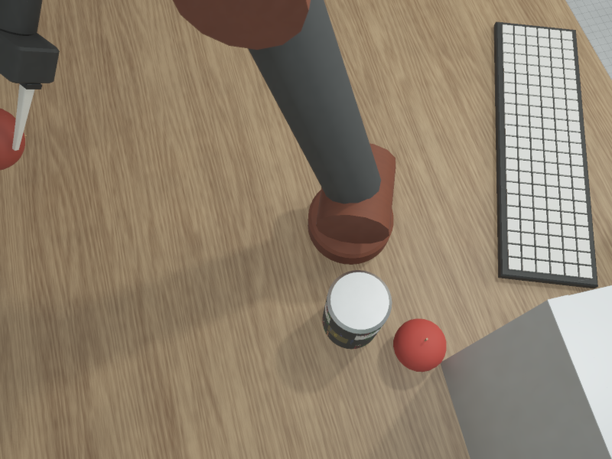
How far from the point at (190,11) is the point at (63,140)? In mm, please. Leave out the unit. 539
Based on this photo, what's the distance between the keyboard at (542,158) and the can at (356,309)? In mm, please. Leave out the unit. 391
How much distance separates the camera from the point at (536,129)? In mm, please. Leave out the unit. 820
